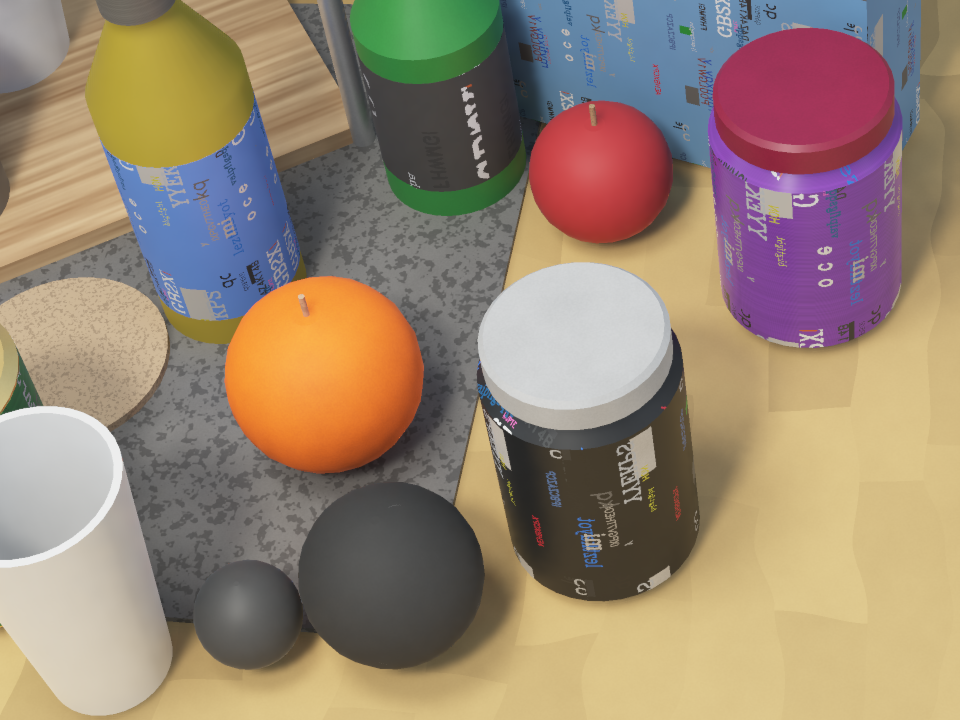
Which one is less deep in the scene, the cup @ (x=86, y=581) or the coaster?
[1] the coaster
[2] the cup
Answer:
[2] the cup
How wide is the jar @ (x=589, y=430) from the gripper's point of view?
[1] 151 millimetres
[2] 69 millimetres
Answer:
[2] 69 millimetres
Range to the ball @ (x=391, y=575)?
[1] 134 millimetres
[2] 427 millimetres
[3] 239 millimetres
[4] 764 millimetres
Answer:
[4] 764 millimetres
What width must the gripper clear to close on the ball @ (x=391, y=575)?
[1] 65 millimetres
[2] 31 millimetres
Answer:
[1] 65 millimetres
